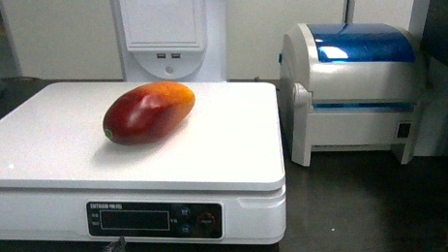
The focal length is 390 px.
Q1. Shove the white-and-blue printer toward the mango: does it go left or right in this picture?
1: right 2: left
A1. 2

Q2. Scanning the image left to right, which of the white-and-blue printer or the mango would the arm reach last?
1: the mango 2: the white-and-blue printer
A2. 2

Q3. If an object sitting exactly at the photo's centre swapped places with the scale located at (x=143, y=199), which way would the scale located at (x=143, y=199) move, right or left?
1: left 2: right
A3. 2

